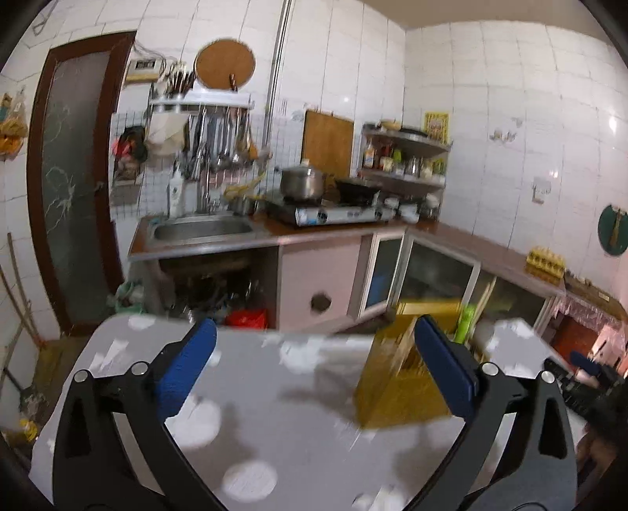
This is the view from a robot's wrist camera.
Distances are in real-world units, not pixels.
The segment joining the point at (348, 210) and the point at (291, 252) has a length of 15.6 in.
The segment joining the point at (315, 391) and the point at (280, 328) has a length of 37.4 in.
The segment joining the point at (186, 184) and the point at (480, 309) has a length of 54.7 in.
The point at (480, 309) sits 11.1 in from the camera.
